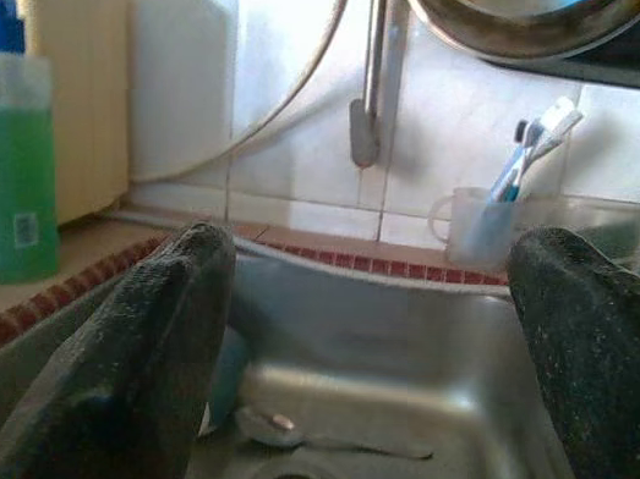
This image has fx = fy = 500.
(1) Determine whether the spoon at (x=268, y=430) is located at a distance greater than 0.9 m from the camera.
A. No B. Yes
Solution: A
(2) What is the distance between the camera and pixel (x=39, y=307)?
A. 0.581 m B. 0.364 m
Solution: B
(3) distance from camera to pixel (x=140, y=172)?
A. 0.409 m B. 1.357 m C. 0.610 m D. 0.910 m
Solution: C
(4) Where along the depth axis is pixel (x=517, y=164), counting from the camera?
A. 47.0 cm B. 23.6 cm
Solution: A
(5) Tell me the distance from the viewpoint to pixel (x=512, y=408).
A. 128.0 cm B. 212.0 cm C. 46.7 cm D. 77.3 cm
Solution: C
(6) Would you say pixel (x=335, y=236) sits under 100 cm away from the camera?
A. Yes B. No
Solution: A
